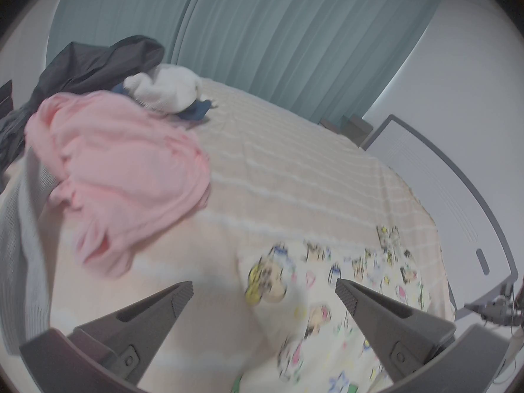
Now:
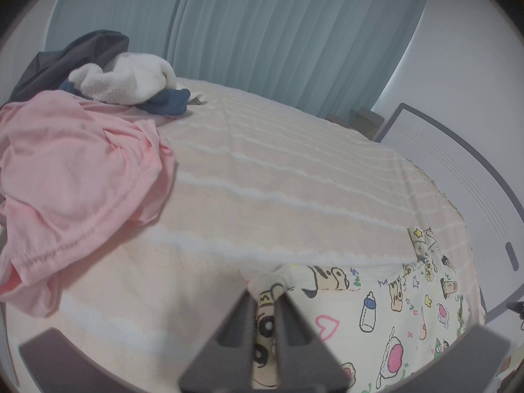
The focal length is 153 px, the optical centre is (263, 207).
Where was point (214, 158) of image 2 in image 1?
[234, 163]
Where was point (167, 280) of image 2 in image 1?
[219, 241]
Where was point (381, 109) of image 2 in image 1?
[371, 118]
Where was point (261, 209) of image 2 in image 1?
[269, 202]
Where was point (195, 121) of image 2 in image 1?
[214, 127]
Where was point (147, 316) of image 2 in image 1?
[208, 262]
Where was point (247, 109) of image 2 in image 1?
[251, 115]
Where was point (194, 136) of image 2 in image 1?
[216, 142]
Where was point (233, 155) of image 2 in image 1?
[247, 161]
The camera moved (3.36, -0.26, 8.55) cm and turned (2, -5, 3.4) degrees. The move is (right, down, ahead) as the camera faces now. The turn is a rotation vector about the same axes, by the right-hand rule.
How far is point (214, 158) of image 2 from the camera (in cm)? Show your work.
Match in image 1: (234, 163)
Lens distortion: small
With the camera's turn undone = (234, 163) rotated by (-2, 5, -3.4) degrees = (246, 171)
Disparity in x = 246 − 214 = 32 px
Pixels from centre = 246 − 263 = -17 px
Depth = (focal length × move right − pixels from centre × move ahead) ÷ disparity = (153 × 3.36 − (-17) × 8.55) ÷ 32 = (514.08 − (-145.35)) ÷ 32 = 659.43 ÷ 32 = 20.6 cm
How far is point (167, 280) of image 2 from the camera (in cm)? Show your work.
Match in image 1: (219, 241)
Lens distortion: too large to triangulate
Estimated depth ≈ 9.1 cm
